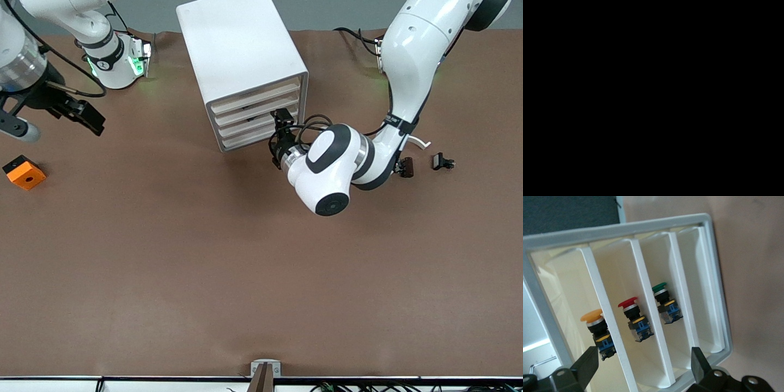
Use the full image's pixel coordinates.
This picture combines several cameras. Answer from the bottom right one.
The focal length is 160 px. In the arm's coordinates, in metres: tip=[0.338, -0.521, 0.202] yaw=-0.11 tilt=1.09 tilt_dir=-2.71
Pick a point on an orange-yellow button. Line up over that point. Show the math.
Orange-yellow button: pixel (596, 326)
Where the gripper would land: (756, 295)
Gap right in the image ≈ -0.116 m
Gap up in the image ≈ -0.037 m
Image right, in the arm's axes = (cos(yaw), sin(yaw)) = (cos(-0.11), sin(-0.11)) = (0.994, -0.110)
Image up, in the arm's axes = (-sin(yaw), cos(yaw)) = (0.110, 0.994)
Move = gap right * image right + gap up * image up = -0.116 * (0.994, -0.110) + (-0.037) * (0.110, 0.994) = (-0.119, -0.024) m
Goal = tip + move = (0.338, -0.521) + (-0.119, -0.024) = (0.219, -0.545) m
Length of the move = sqrt((-0.119)^2 + (-0.024)^2) = 0.121 m
Already lined up (within 0.02 m)? 0.121 >= 0.02, so no
